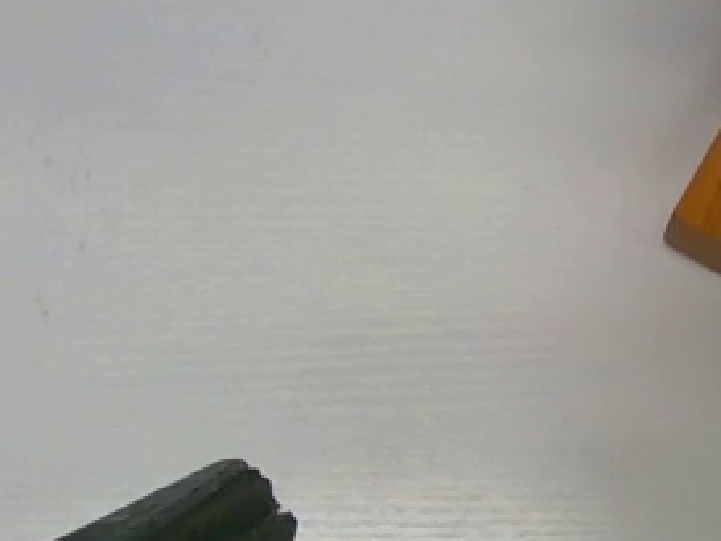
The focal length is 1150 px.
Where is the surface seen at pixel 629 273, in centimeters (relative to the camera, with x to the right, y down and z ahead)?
(8.2, 0.0, 34.6)

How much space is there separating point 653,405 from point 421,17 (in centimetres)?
15.0

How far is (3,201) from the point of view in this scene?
0.372 meters

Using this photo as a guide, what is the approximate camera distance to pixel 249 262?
35.7 cm

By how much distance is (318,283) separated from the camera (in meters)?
0.353

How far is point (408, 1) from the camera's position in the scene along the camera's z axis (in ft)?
1.282

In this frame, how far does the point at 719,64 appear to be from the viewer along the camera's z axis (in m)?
0.373

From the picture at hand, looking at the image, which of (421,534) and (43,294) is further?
(43,294)

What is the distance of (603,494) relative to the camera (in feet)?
1.048

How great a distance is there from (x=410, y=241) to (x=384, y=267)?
1.2cm

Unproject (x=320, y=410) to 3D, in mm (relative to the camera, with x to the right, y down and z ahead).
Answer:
(-10, 40, 337)

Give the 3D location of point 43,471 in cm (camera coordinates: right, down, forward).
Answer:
(-8.3, 5.5, 33.7)

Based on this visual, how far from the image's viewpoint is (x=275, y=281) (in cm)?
35.4

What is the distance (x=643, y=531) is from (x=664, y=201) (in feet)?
0.347

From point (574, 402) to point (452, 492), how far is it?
0.044m

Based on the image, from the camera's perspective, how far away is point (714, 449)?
1.054 ft

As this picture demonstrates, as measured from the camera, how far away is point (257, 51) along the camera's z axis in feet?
1.269

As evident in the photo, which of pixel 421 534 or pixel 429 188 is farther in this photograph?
pixel 429 188

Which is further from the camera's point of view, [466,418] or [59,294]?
[59,294]

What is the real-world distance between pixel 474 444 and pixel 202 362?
0.264ft

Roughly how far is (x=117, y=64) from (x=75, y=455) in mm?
124
